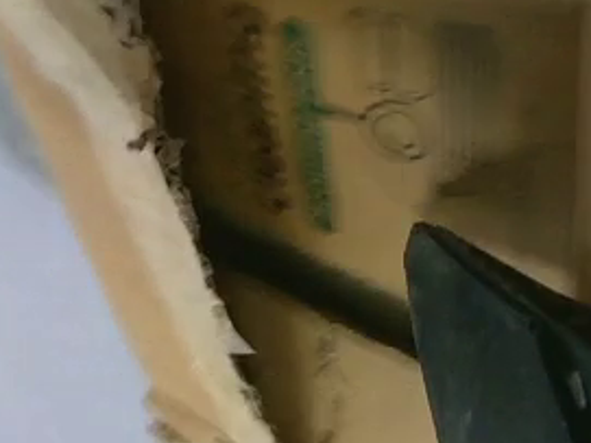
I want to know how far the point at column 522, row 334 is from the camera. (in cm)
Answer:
10.7
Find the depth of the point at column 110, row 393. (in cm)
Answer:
58.3
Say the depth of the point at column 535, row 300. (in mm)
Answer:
112
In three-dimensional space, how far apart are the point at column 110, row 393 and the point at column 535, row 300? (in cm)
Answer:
50.7
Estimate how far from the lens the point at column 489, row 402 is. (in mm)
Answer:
119
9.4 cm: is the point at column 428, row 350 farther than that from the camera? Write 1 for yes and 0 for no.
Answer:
1
